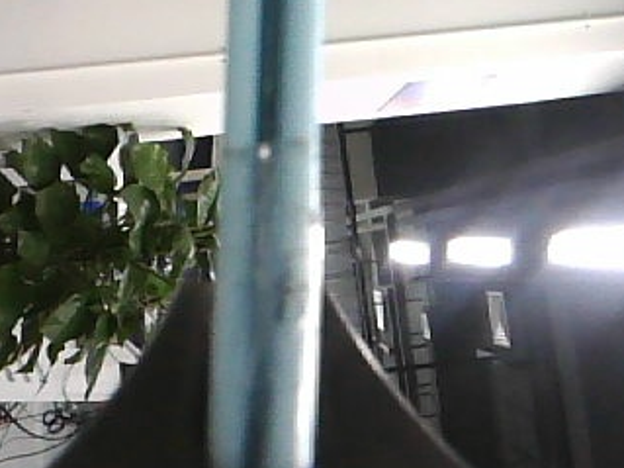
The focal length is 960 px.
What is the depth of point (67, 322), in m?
2.790
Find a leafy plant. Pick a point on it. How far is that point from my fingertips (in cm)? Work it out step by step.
Where the fingertips would meet: pixel (256, 341), depth ~ 12.0 cm
Leafy plant: pixel (57, 253), depth ~ 288.7 cm
Forward = object depth - fingertip depth = 288.7 - 12.0 = 276.7 cm
Right of the fingertips ~ -58.8 cm
Down from the fingertips ~ 42.7 cm
Total distance = sqrt(forward**2 + right**2 + down**2) = sqrt(276.7**2 + (-58.8)**2 + 42.7**2) = 286.1 cm
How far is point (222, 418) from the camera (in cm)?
8.4
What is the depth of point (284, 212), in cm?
8.6
